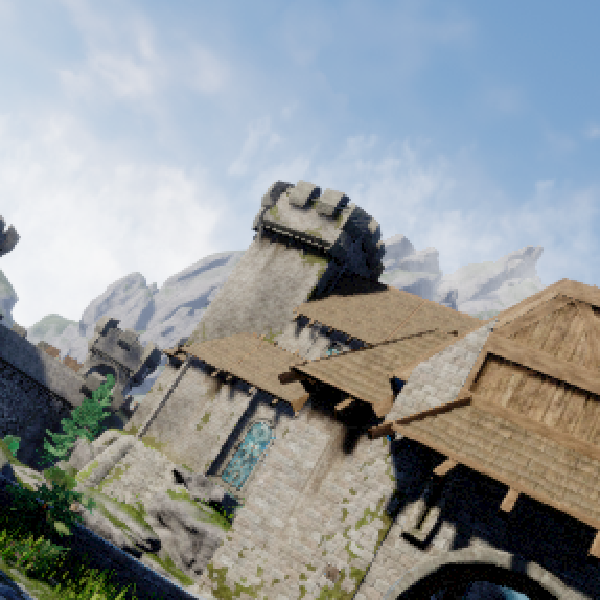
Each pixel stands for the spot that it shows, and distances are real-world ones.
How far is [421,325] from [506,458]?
30688 mm

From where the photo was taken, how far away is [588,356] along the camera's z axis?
40.6ft

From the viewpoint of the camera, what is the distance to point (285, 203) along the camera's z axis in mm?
46225

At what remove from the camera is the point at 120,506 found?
19825 millimetres

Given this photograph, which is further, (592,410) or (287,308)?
(287,308)

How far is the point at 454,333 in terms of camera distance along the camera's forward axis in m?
18.4

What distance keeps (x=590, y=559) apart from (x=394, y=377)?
14.6ft

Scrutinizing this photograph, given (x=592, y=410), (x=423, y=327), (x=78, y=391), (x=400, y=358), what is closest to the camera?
(x=592, y=410)

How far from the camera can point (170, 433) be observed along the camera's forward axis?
121 feet

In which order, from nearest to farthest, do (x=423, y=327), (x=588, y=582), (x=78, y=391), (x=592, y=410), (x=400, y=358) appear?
(x=588, y=582) < (x=592, y=410) < (x=400, y=358) < (x=423, y=327) < (x=78, y=391)

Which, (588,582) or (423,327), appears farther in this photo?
(423,327)

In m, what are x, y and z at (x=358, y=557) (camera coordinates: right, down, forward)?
(0.96, 4.40, 11.44)

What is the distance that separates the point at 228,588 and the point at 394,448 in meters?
5.47

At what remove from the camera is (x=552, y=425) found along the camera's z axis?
11937 millimetres

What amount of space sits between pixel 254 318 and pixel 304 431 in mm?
27169

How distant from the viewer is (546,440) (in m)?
11.7

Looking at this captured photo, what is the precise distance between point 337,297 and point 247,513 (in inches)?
1140

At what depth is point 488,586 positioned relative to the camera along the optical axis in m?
36.9

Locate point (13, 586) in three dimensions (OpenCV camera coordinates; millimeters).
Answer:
(-3517, 3516, 7859)

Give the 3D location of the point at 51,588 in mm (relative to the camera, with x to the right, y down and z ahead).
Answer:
(-3414, 3954, 8816)

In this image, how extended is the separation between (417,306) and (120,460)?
67.8 feet

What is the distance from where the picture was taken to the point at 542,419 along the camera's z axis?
12.0m

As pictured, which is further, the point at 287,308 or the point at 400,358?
the point at 287,308
